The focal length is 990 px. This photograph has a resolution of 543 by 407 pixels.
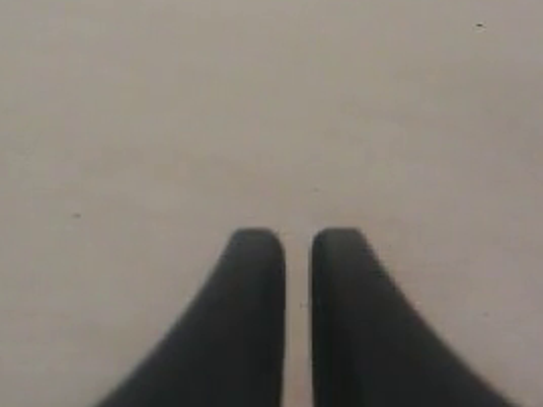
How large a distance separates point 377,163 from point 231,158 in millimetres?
66

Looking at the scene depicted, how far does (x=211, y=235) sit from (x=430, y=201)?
0.099 meters

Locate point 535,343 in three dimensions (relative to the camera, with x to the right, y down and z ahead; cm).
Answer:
(9.9, 5.2, 38.2)

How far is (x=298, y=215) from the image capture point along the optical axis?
1.360ft

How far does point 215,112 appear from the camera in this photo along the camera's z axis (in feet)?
1.501

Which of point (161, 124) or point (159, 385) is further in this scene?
point (161, 124)

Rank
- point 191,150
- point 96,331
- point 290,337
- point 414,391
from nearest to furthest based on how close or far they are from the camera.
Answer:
point 414,391 < point 290,337 < point 96,331 < point 191,150

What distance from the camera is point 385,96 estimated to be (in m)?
0.487

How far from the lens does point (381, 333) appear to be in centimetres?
9.3

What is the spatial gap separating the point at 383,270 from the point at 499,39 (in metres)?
0.205

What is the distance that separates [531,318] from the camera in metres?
0.391

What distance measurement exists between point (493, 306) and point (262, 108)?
0.143m

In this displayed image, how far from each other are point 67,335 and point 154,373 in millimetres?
277

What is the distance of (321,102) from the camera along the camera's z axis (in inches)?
18.74

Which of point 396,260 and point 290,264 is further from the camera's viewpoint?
point 396,260

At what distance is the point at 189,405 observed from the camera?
79 millimetres

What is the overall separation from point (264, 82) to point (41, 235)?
0.145 meters

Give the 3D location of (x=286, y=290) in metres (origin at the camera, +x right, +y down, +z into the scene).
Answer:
(0.002, 0.008, 0.100)

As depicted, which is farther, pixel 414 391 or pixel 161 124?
pixel 161 124

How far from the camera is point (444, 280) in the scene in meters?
0.399

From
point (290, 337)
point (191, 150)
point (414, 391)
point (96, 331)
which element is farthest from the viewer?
point (191, 150)

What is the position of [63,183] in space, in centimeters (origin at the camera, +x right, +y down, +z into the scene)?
(-8.4, -0.9, 41.0)

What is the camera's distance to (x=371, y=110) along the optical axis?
476 millimetres
